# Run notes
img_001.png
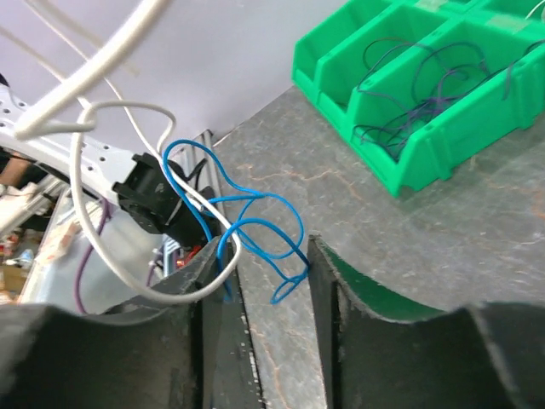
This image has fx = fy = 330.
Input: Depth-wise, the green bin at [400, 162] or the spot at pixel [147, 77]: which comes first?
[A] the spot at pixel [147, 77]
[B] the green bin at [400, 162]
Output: B
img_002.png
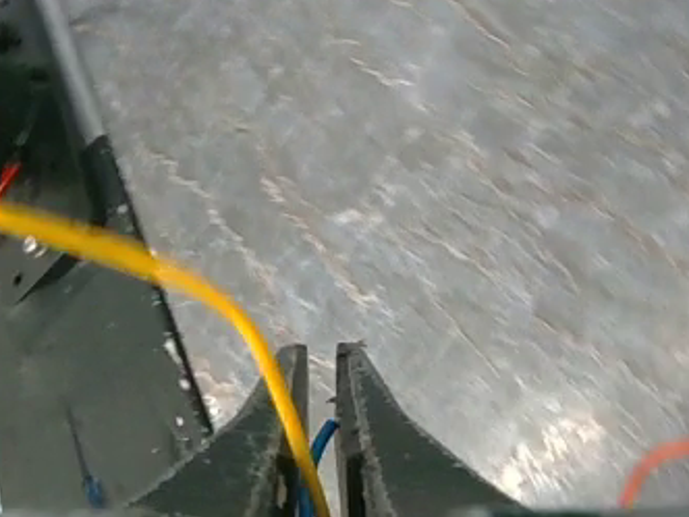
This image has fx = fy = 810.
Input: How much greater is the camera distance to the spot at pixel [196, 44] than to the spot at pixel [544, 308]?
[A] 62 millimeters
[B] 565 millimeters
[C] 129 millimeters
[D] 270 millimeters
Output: C
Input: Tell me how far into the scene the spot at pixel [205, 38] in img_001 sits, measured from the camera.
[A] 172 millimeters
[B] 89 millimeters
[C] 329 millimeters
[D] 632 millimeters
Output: D
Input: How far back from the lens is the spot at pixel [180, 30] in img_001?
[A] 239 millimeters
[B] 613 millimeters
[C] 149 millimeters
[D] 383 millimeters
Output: B
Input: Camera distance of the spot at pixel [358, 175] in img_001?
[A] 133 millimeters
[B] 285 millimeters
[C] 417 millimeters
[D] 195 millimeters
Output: C
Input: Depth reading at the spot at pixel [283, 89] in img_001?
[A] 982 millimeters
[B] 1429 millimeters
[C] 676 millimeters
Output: C
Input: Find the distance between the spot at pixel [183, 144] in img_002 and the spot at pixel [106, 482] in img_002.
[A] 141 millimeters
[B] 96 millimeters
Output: A
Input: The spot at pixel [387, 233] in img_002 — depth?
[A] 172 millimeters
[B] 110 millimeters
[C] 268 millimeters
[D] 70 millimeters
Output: C
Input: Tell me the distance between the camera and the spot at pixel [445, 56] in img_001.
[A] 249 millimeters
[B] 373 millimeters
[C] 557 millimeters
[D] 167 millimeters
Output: B
